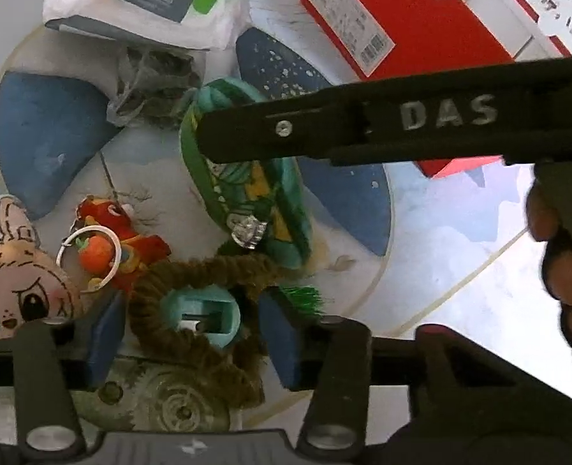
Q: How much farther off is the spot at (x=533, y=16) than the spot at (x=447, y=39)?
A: ~17 cm.
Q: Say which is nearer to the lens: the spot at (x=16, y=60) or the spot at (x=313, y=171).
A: The spot at (x=16, y=60).
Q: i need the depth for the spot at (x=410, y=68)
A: ~34 cm.
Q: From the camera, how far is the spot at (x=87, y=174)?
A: ~21 cm.
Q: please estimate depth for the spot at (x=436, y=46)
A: ~32 cm.
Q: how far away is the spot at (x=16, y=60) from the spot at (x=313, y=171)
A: ~19 cm.
